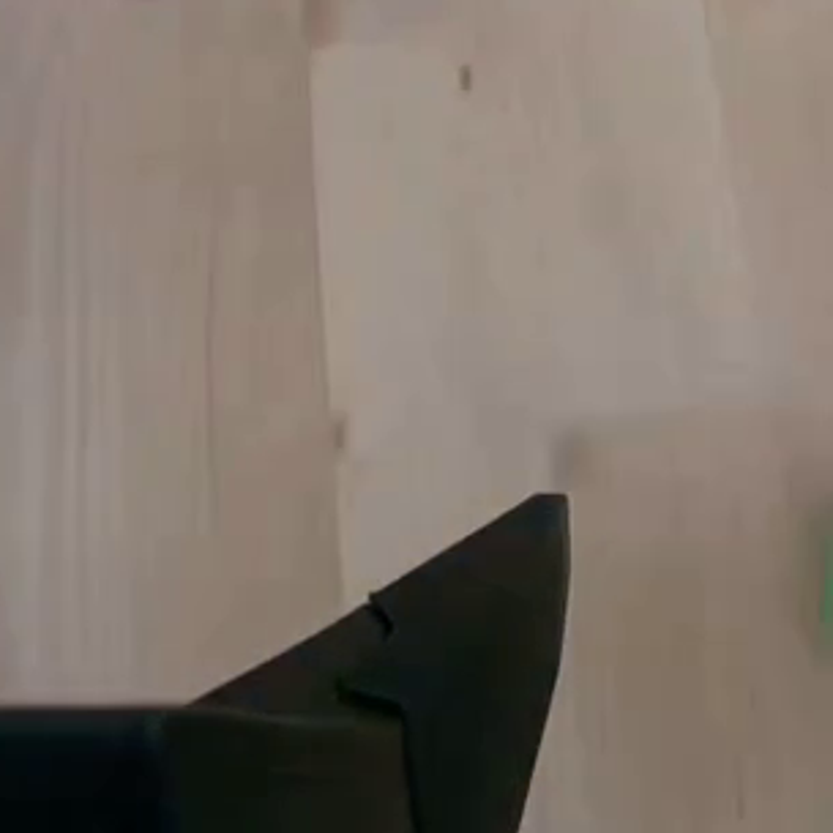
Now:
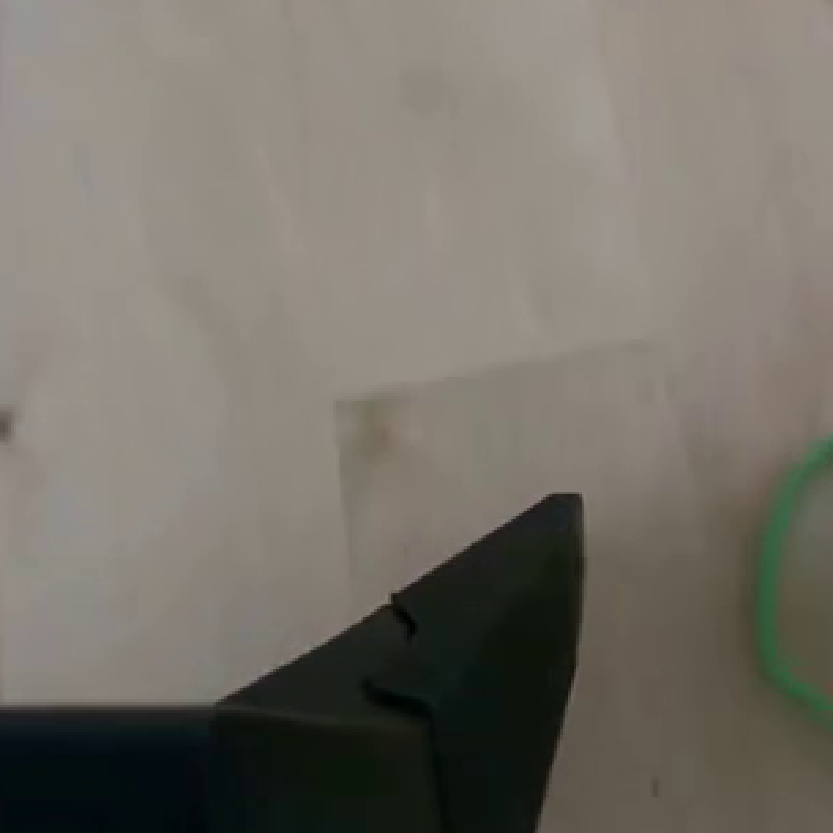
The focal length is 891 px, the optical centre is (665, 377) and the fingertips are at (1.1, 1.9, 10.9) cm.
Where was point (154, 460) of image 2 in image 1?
[433, 464]
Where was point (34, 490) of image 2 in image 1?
[361, 486]
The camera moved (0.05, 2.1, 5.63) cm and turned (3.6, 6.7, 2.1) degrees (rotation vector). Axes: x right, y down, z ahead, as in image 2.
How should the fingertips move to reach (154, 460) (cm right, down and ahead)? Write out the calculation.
Same point in image 1: (433, 464)
Lens distortion: small
With the camera's turn undone = (433, 464) rotated by (-3.6, -6.7, -2.1) degrees = (320, 536)
Parallax in x = 320 − 154 = 166 px
Pixels from centre = 320 − 665 = -345 px
Depth = (focal length × move right − pixels from centre × move ahead) ÷ parallax = (891 × 0.05 − (-345) × 5.63) ÷ 166 = (44.55 − (-1942.35)) ÷ 166 = 1986.9 ÷ 166 = 12.0 cm
Right of the camera = (x − centre x) × depth ÷ focal length = (154 − 665) × 12.0 ÷ 891 = -6.9 cm
Down from the camera = (y − centre y) × depth ÷ focal length = (460 − 377) × 12.0 ÷ 891 = 1.1 cm
From the fingertips = (right, down, depth) − fingertips = (-6.9, 1.1, 12.0) − (1.1, 1.9, 10.9) = (-8.0, -0.8, 1.1) cm
Would the fingertips close on that exact spot? no
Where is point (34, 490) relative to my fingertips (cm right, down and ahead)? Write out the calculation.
Same point in image 1: (361, 486)
Lens distortion: small
With the camera's turn undone = (361, 486) rotated by (-3.6, -6.7, -2.1) degrees = (241, 564)
Parallax in x = 241 − 34 = 207 px
Pixels from centre = 241 − 665 = -424 px
Depth = (focal length × move right − pixels from centre × move ahead) ÷ parallax = (891 × 0.05 − (-424) × 5.63) ÷ 207 = (44.55 − (-2387.12)) ÷ 207 = 2431.67 ÷ 207 = 11.7 cm
Right of the camera = (x − centre x) × depth ÷ focal length = (34 − 665) × 11.7 ÷ 891 = -8.3 cm
Down from the camera = (y − centre y) × depth ÷ focal length = (490 − 377) × 11.7 ÷ 891 = 1.5 cm
From the fingertips = (right, down, depth) − fingertips = (-8.3, 1.5, 11.7) − (1.1, 1.9, 10.9) = (-9.4, -0.4, 0.8) cm
Would the fingertips close on that exact spot? no
